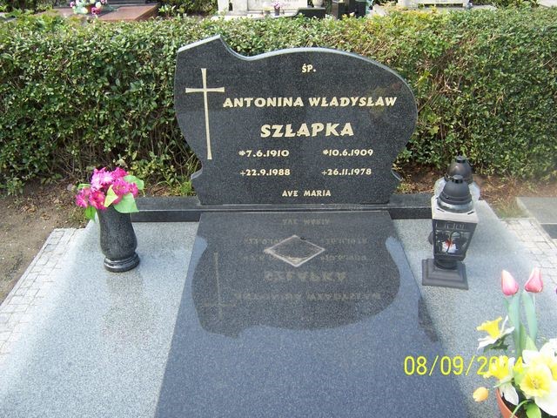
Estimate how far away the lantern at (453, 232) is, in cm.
178.7
